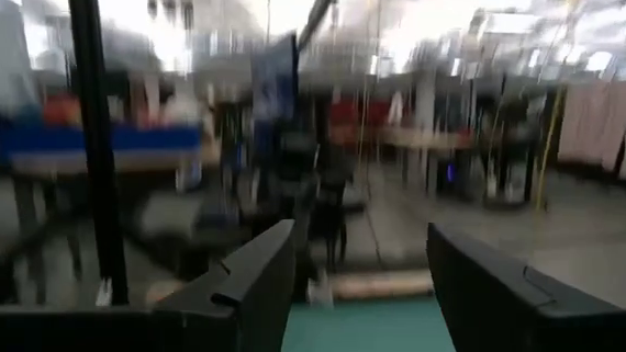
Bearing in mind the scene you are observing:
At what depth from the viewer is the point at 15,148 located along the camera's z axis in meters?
2.25

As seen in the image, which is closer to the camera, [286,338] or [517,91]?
[286,338]

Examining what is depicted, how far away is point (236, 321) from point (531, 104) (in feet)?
19.72

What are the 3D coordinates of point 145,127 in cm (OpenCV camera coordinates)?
(-107.6, -31.1, 231.6)

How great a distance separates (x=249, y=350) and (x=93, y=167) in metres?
0.79

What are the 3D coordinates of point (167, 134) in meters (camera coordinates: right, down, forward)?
(-0.958, -0.276, 2.372)

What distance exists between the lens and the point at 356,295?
0.85m

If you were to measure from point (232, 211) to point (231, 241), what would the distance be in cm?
26.1

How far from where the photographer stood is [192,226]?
1235mm

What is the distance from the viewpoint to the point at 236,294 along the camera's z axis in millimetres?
63

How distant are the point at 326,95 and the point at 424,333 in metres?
1.24

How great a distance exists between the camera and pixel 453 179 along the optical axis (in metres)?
5.26

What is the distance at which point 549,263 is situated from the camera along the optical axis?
115.82 inches

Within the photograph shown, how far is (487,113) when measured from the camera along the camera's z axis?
5.08m

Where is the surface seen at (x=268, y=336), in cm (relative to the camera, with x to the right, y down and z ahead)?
(-1.0, 3.6, 8.0)

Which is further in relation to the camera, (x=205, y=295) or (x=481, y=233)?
(x=481, y=233)

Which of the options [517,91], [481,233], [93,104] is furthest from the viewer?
[517,91]

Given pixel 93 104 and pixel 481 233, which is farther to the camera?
pixel 481 233

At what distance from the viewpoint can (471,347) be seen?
0.08 m

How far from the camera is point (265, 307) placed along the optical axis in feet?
0.25

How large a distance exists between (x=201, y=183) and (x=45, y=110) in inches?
53.33

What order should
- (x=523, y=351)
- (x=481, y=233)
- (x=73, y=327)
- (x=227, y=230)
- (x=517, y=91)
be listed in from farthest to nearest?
(x=517, y=91) → (x=481, y=233) → (x=227, y=230) → (x=523, y=351) → (x=73, y=327)

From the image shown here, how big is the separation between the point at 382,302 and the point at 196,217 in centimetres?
78.9
